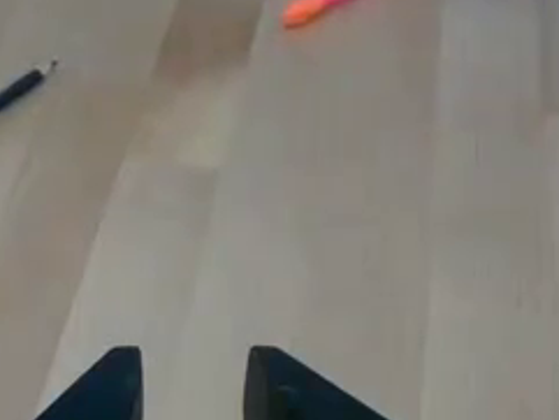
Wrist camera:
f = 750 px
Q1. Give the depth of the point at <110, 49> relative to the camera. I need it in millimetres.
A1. About 403 millimetres.

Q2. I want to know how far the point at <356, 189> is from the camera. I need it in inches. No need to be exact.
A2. Depth: 14 inches.

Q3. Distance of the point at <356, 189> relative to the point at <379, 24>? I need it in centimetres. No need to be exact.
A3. Around 11 centimetres.

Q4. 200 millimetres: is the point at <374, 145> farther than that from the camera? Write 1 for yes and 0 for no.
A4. 1

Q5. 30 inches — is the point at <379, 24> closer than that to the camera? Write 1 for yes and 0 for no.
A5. 1

